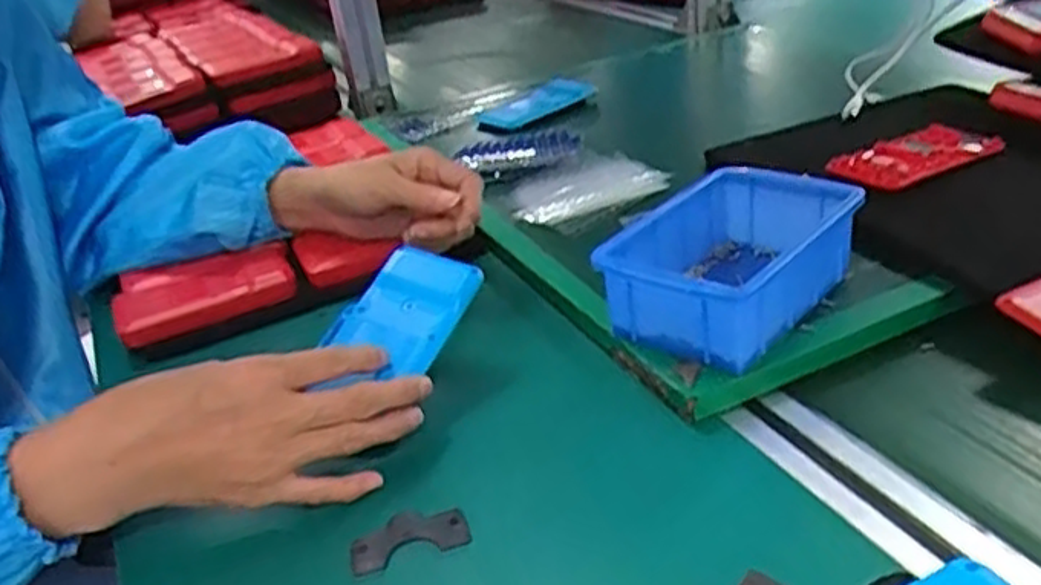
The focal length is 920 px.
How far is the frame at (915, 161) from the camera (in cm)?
65.2
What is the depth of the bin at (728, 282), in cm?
52.7
